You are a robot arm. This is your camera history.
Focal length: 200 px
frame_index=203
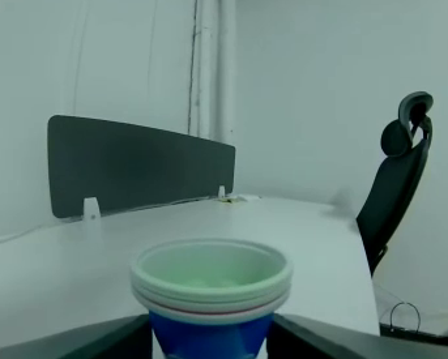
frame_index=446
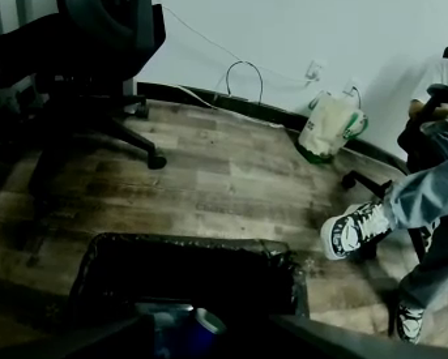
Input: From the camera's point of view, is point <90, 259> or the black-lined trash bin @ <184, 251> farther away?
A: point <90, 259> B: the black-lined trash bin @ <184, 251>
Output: B
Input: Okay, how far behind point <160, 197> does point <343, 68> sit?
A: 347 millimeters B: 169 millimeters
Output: A
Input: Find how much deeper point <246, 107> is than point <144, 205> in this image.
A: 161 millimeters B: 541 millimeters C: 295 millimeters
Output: B
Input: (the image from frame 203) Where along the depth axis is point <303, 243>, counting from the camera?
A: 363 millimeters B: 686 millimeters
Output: A
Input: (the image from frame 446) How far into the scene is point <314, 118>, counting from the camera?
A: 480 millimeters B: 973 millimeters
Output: B
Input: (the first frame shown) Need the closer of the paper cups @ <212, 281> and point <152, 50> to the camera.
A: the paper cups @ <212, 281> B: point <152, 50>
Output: A
